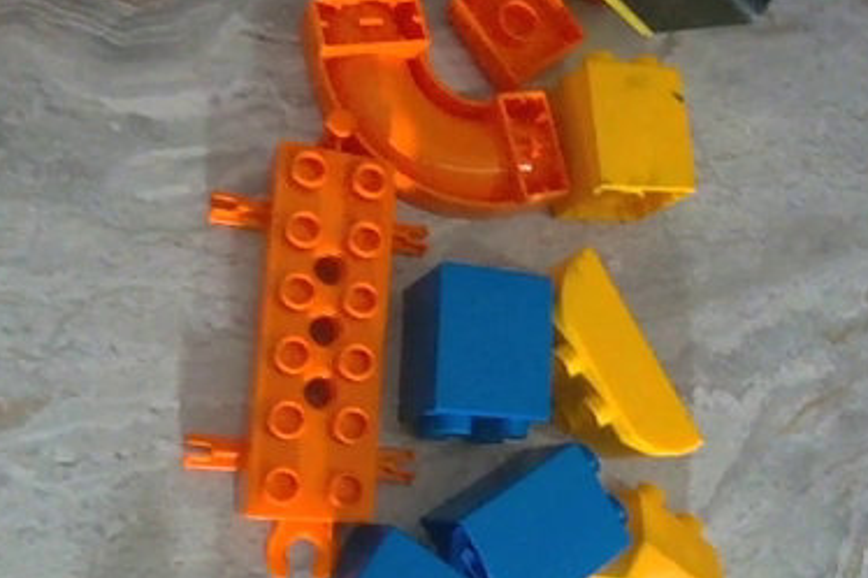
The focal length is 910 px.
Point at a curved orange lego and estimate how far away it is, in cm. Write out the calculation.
Location: (463, 156)
Edges: (306, 15), (546, 202)
Apparent size = sqrt((546 - 306)^2 + (202 - 15)^2) = 304 px
Actual size: about 8.3 cm
Distance from the camera = focal length * actual size / apparent size = 910 * 8.3 / 304 = 24.8 cm
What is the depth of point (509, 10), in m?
0.277
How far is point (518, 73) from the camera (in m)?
0.275
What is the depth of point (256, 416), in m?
0.220
